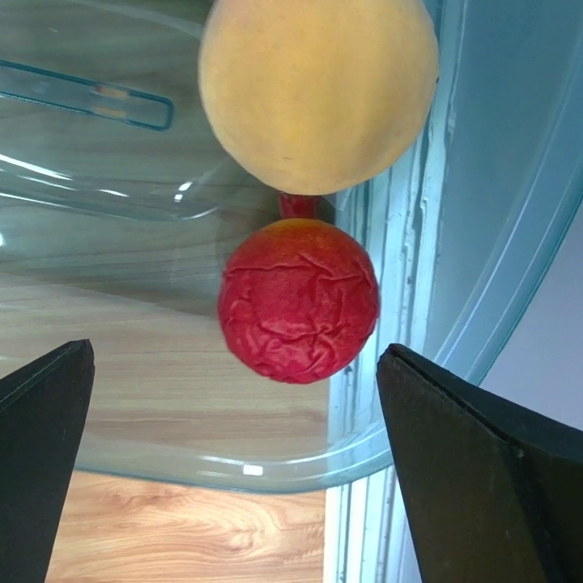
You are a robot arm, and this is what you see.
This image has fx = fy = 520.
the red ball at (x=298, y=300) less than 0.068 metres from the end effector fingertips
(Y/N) Y
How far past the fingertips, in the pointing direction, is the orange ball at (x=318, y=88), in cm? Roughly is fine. 6 centimetres
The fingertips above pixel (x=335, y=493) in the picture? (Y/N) Y
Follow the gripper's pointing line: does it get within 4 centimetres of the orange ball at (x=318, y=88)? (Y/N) N
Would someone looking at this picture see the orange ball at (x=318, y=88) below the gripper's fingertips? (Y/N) N
